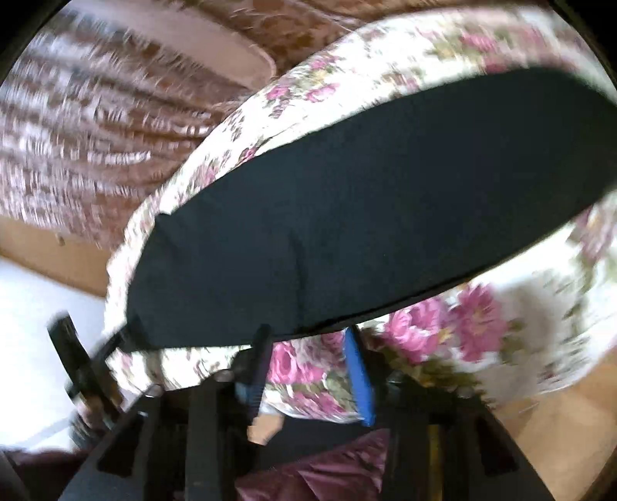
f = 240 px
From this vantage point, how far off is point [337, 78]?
about 26.7 cm
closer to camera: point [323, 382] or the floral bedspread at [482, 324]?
the floral bedspread at [482, 324]
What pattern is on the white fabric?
Pink flowers with green leaves
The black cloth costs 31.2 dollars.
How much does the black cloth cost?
The black cloth costs 31.2 dollars.
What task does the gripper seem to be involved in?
Folding or handling cloth
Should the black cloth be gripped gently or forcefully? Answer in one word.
Gently
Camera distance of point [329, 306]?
about 14.1 cm
